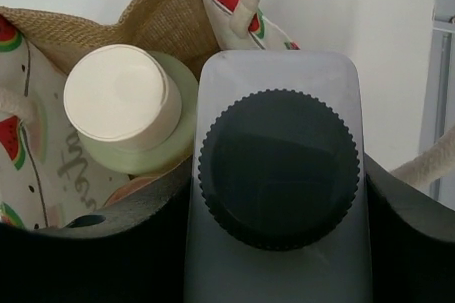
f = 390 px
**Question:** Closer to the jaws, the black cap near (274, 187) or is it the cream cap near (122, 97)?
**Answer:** the black cap

